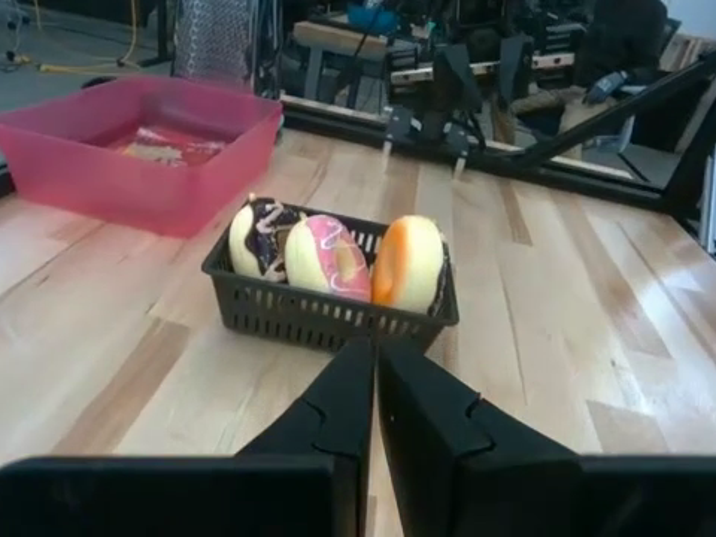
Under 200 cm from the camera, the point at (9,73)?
No
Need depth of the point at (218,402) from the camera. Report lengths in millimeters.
271 mm
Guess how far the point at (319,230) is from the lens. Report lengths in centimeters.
31.5 cm
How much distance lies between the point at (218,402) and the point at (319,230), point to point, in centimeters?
12.3 cm
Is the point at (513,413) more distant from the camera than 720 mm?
No
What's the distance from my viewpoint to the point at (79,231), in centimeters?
38.8 cm
